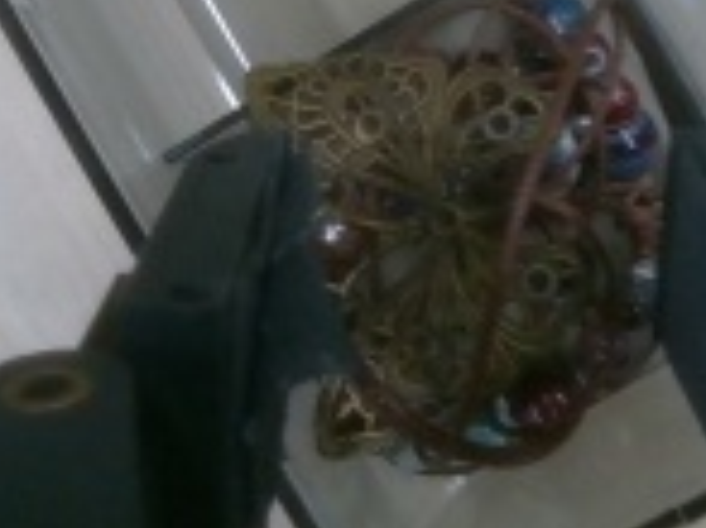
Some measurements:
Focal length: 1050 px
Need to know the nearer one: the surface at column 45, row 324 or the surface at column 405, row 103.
the surface at column 405, row 103
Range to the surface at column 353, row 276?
approx. 10.1 centimetres
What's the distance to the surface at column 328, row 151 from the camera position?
approx. 10.1 centimetres
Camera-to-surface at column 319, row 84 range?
approx. 10.3 centimetres
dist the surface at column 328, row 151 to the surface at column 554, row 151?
approx. 2.2 centimetres
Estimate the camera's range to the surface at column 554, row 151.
approx. 9.7 centimetres
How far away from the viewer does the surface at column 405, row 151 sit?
approx. 9.9 centimetres
